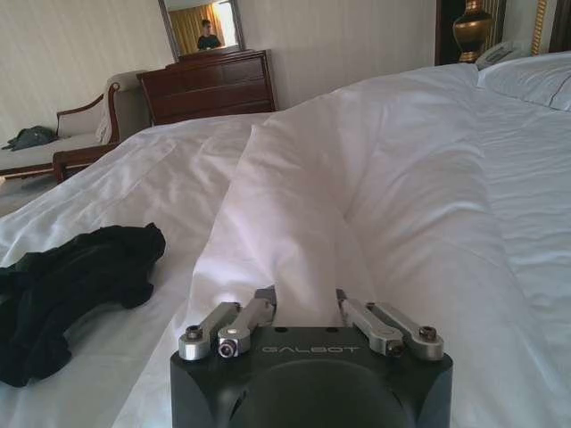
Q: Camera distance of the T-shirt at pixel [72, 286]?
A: 0.47 m
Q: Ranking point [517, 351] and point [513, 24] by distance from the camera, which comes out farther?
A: point [513, 24]
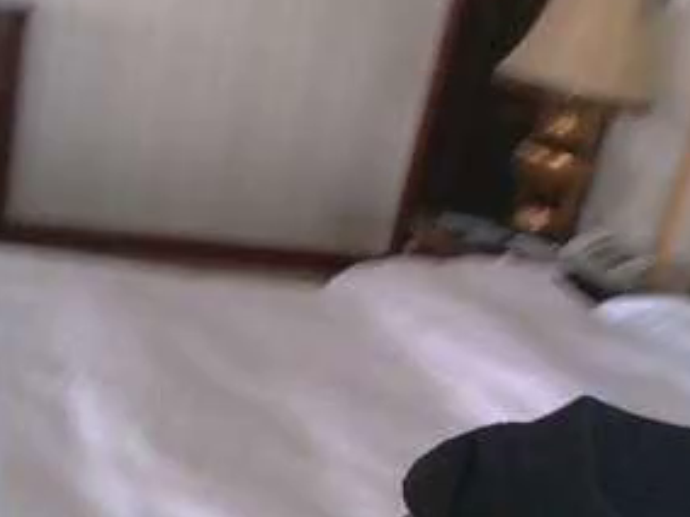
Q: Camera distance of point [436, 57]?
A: 3.80 m
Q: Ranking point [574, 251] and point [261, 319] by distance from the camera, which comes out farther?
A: point [574, 251]
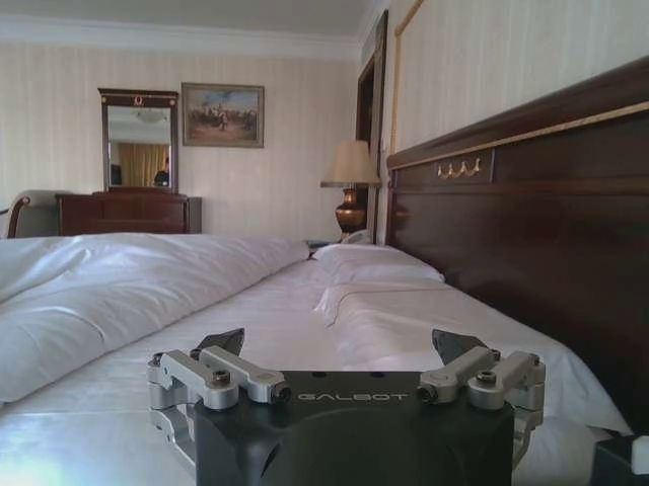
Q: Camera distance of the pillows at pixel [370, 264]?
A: 1.55 m
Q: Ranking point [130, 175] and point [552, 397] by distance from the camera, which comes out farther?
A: point [130, 175]
